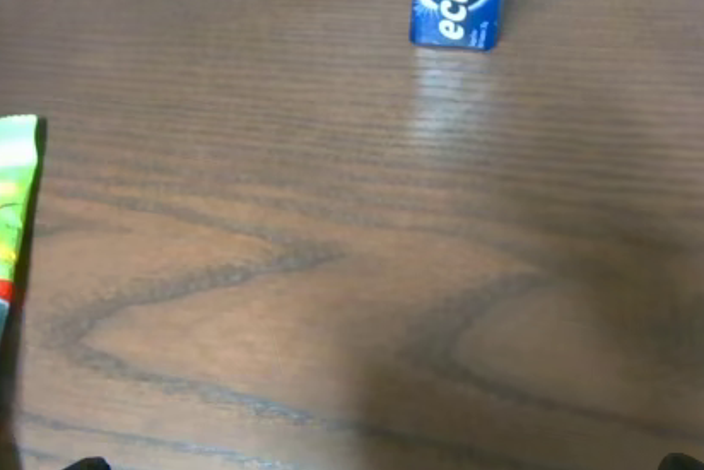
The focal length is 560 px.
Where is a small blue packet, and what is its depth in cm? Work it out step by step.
Pixel: (458, 31)
Edge pixels: (410, 21), (499, 21)
Span in the image = 499 - 410 = 89 px
True span ≈ 3.7 cm
Distance = focal length × true span / span in the image = 560 × 3.7 / 89 = 23.3 cm
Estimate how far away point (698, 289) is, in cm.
20.3
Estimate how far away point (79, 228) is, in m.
0.226
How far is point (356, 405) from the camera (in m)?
0.196
